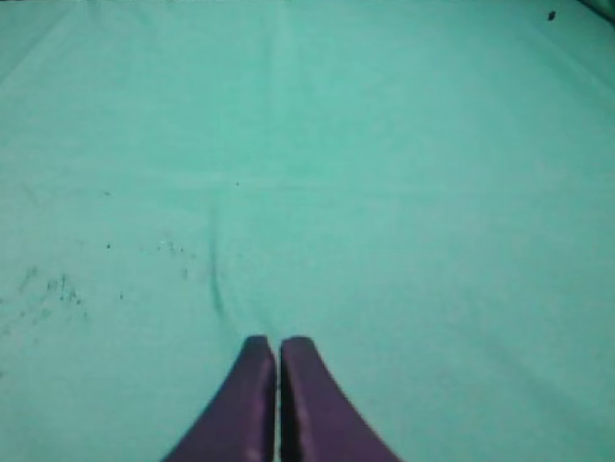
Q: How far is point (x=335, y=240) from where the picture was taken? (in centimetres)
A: 35.7 cm
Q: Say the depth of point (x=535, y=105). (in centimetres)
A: 46.6 cm
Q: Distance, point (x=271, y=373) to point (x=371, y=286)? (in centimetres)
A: 23.4 cm
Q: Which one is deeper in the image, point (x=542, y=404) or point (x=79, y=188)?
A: point (x=79, y=188)
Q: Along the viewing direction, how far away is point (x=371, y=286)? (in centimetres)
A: 32.9 cm
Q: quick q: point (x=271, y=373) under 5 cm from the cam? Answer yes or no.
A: no
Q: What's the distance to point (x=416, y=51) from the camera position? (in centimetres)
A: 54.3 cm
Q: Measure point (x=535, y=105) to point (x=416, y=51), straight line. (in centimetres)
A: 12.5 cm
